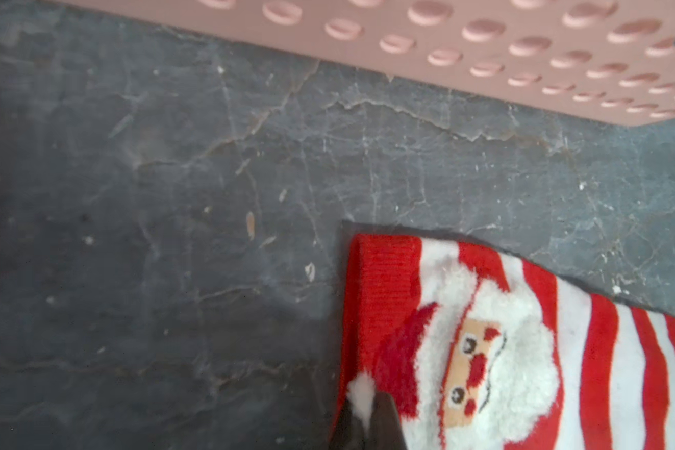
<question>is the pink perforated basket near x=453, y=8 left of the jaws
(Y/N)</question>
<answer>N</answer>
<question>Should the gripper go up or down in the onboard camera view so it's aimed squarely at the pink perforated basket near x=453, y=8?</question>
<answer>up</answer>
<question>What forward distance along the approach axis separates the fingertips from the pink perforated basket near x=453, y=8? Report lengths in millimetres. Number only.</question>
<answer>24</answer>
